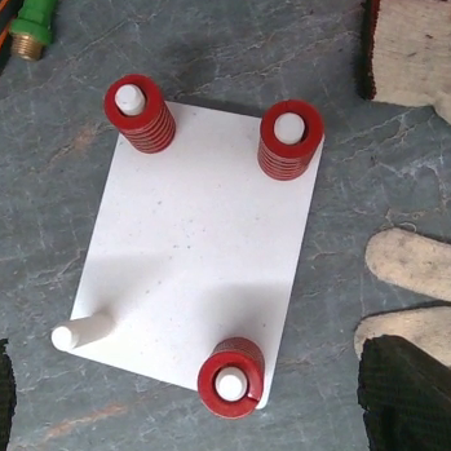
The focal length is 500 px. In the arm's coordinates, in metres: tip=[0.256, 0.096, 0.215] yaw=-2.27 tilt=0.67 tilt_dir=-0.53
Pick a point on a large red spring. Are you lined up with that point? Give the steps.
Large red spring: at (136, 107)
Where the gripper would land if lowered straight down: (223, 319)
Offset right in the picture ≈ -0.037 m
Offset up in the picture ≈ 0.105 m
Picture right, in the arm's axes = (cos(yaw), sin(yaw)) = (cos(-2.27), sin(-2.27)) = (-0.644, -0.765)
Picture up, in the arm's axes = (-sin(yaw), cos(yaw)) = (0.765, -0.644)
Move = offset right * picture right + offset up * picture up = -0.037 * (-0.644, -0.765) + 0.105 * (0.765, -0.644) = (0.104, -0.039) m
New position = tip + move = (0.256, 0.096) + (0.104, -0.039) = (0.360, 0.057) m
Length of the move = sqrt(0.104^2 + (-0.039)^2) = 0.111 m
Lined up (within 0.02 m)? 0.111 >= 0.02, so no
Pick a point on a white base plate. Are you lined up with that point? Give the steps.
White base plate: at (199, 235)
Where the gripper would land if lowered straight down: (223, 319)
Offset right in the picture ≈ -0.012 m
Offset up in the picture ≈ 0.047 m
Picture right, in the arm's axes = (cos(yaw), sin(yaw)) = (cos(-2.27), sin(-2.27)) = (-0.644, -0.765)
Picture up, in the arm's axes = (-sin(yaw), cos(yaw)) = (0.765, -0.644)
Move = offset right * picture right + offset up * picture up = -0.012 * (-0.644, -0.765) + 0.047 * (0.765, -0.644) = (0.044, -0.021) m
New position = tip + move = (0.256, 0.096) + (0.044, -0.021) = (0.300, 0.075) m
Length of the move = sqrt(0.044^2 + (-0.021)^2) = 0.049 m
Lined up (within 0.02 m)? 0.049 >= 0.02, so no
